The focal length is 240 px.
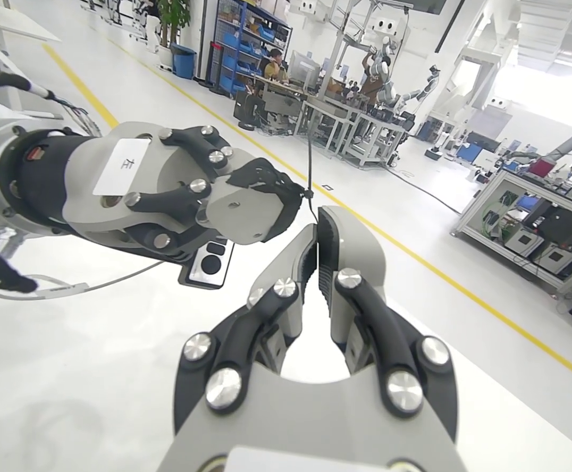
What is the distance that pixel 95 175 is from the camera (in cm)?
14.4

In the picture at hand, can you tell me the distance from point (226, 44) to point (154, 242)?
568.0cm

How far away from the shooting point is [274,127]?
156.98 inches

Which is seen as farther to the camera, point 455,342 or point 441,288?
point 441,288

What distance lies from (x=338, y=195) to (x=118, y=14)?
621.9 centimetres

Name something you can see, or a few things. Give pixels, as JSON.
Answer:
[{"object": "thin black zip tie", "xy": [309, 161]}]

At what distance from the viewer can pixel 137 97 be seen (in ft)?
10.524

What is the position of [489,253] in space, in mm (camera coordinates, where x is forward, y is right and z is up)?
(2758, 2648, -224)

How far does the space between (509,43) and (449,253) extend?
539.5cm

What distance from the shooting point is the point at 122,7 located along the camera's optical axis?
5.120m

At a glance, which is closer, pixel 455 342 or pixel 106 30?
pixel 455 342

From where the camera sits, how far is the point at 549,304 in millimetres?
2175

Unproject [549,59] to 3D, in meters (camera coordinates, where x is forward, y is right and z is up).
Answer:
(3.832, 5.240, 3.514)

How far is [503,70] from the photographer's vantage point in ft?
14.123

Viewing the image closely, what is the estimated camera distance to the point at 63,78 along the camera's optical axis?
290.5cm

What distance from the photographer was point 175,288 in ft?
1.506

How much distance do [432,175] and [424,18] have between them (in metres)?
3.212

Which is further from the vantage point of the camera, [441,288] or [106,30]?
[106,30]
